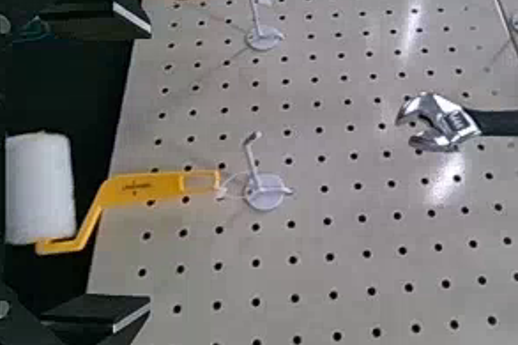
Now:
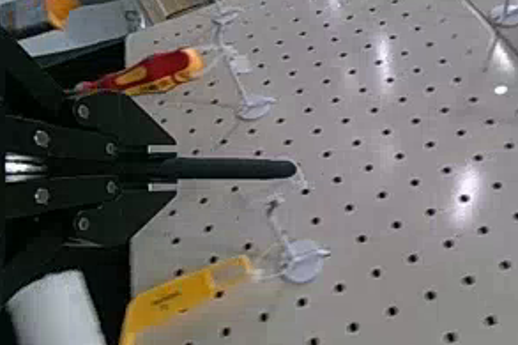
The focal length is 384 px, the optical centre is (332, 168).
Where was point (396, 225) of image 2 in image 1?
[358, 186]
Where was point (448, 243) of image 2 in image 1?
[397, 214]
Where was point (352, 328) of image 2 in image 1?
[291, 260]
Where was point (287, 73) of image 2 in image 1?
[304, 14]
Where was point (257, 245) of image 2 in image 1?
[229, 166]
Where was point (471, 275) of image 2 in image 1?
[406, 246]
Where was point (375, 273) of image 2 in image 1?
[326, 221]
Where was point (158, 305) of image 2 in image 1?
[129, 190]
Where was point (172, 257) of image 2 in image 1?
[151, 154]
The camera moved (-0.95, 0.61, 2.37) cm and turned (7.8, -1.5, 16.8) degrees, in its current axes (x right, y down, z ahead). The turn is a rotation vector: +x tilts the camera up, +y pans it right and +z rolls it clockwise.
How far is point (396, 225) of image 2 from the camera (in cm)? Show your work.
Same point in image 1: (358, 186)
Lens distortion: small
With the camera's turn undone = (358, 186) rotated by (-7.8, 1.5, -16.8) degrees = (380, 228)
Parallax in x = 380 - 396 = -16 px
Pixels from centre = 380 - 332 = 48 px
Depth = (focal length × move right - pixels from centre × move ahead) / parallax = (384 × (-0.95) - 48 × 2.37) / (-16) = (-364.8 - 113.76) / (-16) = -478.56 / (-16) = 29.9 cm
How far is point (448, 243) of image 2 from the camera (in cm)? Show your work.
Same point in image 1: (397, 214)
Lens distortion: small
With the camera's turn undone = (397, 214) rotated by (-7.8, 1.5, -16.8) degrees = (427, 245)
Parallax in x = 427 - 448 = -21 px
Pixels from centre = 427 - 332 = 95 px
Depth = (focal length × move right - pixels from centre × move ahead) / parallax = (384 × (-0.95) - 95 × 2.37) / (-21) = (-364.8 - 225.15) / (-21) = -589.95 / (-21) = 28.1 cm
